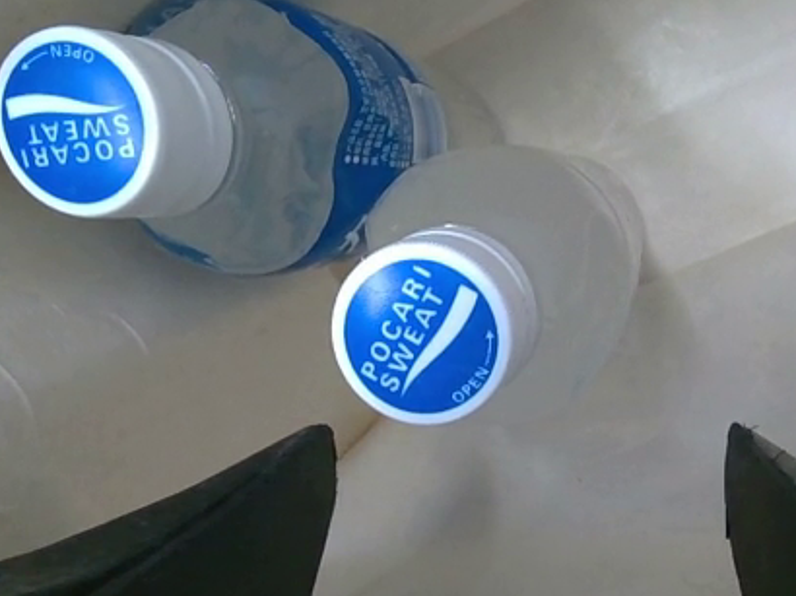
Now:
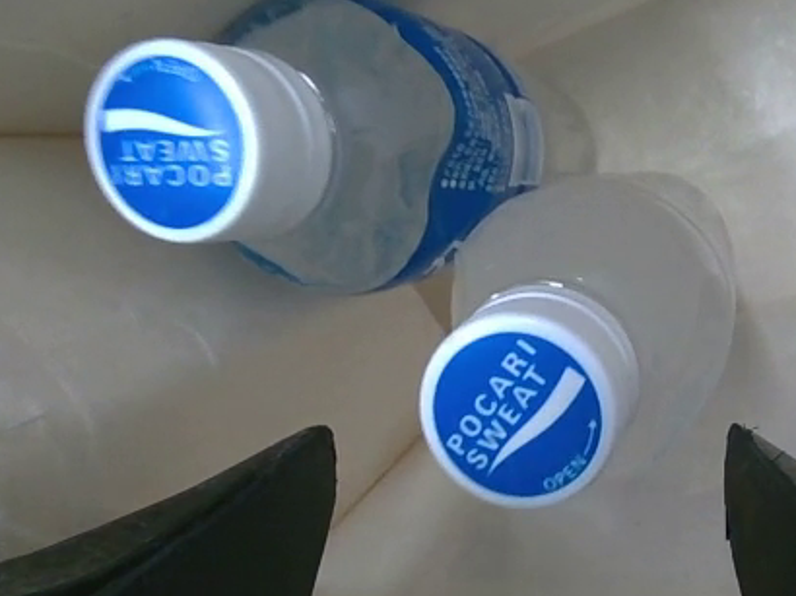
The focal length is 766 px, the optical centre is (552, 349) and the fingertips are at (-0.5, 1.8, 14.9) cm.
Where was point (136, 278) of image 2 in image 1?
[59, 273]
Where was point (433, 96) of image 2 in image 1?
[327, 75]
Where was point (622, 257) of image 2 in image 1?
[515, 204]
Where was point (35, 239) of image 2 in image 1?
out of view
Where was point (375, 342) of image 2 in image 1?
[303, 332]
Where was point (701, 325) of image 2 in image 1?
[597, 261]
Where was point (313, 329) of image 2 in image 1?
[239, 318]
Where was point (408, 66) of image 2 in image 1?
[300, 49]
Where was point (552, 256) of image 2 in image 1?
[448, 205]
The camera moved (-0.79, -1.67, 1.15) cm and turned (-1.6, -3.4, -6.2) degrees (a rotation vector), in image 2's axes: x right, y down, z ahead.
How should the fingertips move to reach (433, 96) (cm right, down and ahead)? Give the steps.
In image 1: (327, 75)
Lens distortion: small
Corrected for the turn = (327, 75) rotated by (1.6, 3.4, 6.2) degrees = (405, 35)
Parallax in y = 35 - 96 = -61 px
Pixels from centre = 35 - 349 = -314 px
Depth = (focal length * move down - pixels from centre * move ahead) / parallax = (766 * (-1.67) - (-314) * 1.15) / (-61) = (-1279.22 - (-361.1)) / (-61) = -918.12 / (-61) = 15.1 cm
Right of the camera = (x - centre x) * depth / focal length = (433 - 552) * 15.1 / 766 = -2.3 cm
Down from the camera = (y - centre y) * depth / focal length = (96 - 349) * 15.1 / 766 = -5.0 cm
From the fingertips = (right, down, depth) - fingertips = (-2.3, -5.0, 15.1) - (-0.5, 1.8, 14.9) = (-1.8, -6.8, 0.2) cm
Would closing now pinch that exact spot? no
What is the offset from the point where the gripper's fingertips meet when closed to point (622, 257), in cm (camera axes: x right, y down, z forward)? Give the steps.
In image 1: (515, 204)
Lens distortion: small
Corrected for the turn = (515, 204) rotated by (1.6, 3.4, 6.2) degrees = (577, 181)
Parallax in y = 181 - 257 = -76 px
Pixels from centre = 181 - 349 = -168 px
Depth = (focal length * move down - pixels from centre * move ahead) / parallax = (766 * (-1.67) - (-168) * 1.15) / (-76) = (-1279.22 - (-193.2)) / (-76) = -1086.02 / (-76) = 14.3 cm
Right of the camera = (x - centre x) * depth / focal length = (622 - 552) * 14.3 / 766 = 1.3 cm
Down from the camera = (y - centre y) * depth / focal length = (257 - 349) * 14.3 / 766 = -1.7 cm
From the fingertips = (right, down, depth) - fingertips = (1.3, -1.7, 14.3) - (-0.5, 1.8, 14.9) = (1.8, -3.5, -0.6) cm
Would closing now pinch that exact spot? no
